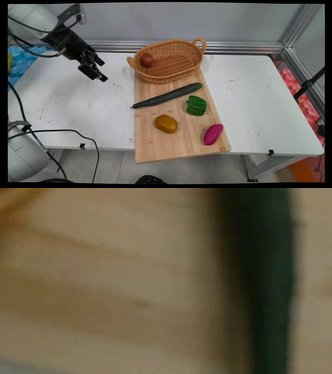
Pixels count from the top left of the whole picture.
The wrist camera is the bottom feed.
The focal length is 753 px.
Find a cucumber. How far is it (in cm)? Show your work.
Position in the image: (260, 246)
Endpoints: (236, 265), (296, 257)
Size in pixels = √((296 - 236)² + (265 - 257)²) = 61 px
True size ≈ 3.0 cm
Distance from the camera = focal length × true size / size in pixels = 753 × 3.0 / 61 = 37.0 cm
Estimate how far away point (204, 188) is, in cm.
40.9
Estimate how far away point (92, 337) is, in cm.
39.2
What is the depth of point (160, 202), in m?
0.407
